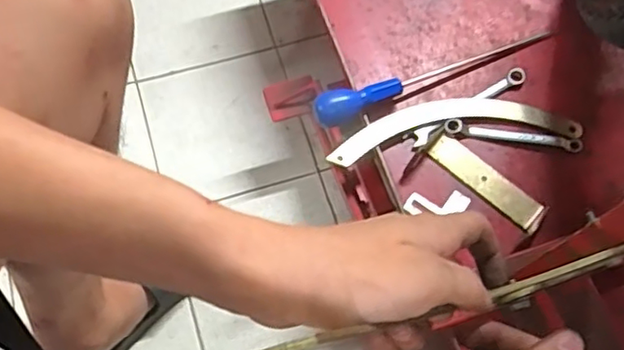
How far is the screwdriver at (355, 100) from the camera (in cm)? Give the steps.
Edges: (315, 114), (548, 35)
True size parallel to the image plane ≈ 25.4 cm
Size in pixels = √((548 − 315)² + (114 − 35)²) = 246 px
Focal length ≈ 610 px
Distance from the camera = focal length × true size / size in pixels = 610 × 25.4 / 246 = 63.0 cm
